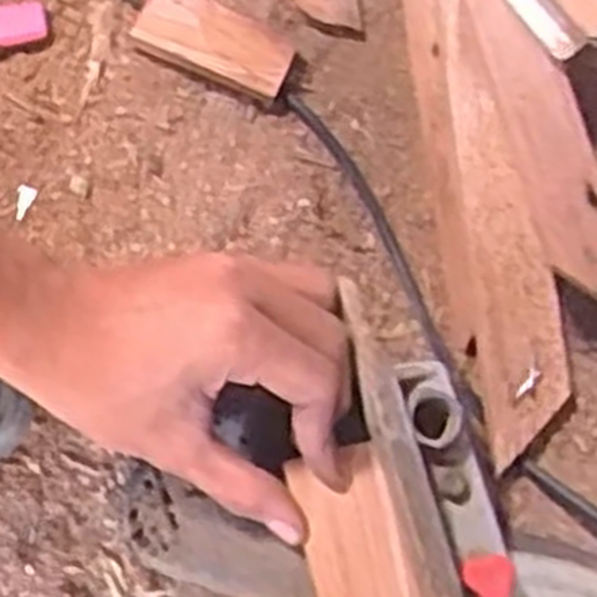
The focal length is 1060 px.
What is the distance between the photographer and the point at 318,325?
0.403m

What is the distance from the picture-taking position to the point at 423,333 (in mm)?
501

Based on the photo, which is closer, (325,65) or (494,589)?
(494,589)

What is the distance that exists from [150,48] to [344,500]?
233mm

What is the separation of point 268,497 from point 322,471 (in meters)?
0.024

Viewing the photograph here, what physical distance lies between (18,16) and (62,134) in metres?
0.065

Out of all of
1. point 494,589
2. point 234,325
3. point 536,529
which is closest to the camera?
point 234,325

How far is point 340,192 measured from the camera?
0.508 meters

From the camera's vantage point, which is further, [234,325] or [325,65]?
[325,65]

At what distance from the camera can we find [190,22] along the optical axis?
508mm

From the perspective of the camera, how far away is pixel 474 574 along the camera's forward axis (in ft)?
1.323

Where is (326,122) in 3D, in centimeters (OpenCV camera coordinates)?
(1.4, -8.6, 51.9)

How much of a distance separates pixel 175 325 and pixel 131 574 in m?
0.142

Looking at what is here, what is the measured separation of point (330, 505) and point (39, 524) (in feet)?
0.428

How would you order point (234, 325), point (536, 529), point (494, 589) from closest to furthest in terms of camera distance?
point (234, 325), point (494, 589), point (536, 529)

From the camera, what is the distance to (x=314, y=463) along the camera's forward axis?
412mm

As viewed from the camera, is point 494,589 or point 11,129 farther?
point 11,129

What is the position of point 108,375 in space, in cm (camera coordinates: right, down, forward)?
(-6.7, 2.7, 37.4)

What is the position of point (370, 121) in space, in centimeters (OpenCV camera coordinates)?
(3.5, -8.7, 52.3)

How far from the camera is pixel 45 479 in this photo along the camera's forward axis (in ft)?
1.534

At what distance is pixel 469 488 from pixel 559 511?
0.084 m

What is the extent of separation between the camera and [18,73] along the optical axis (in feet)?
1.674

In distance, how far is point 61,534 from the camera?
46.1cm
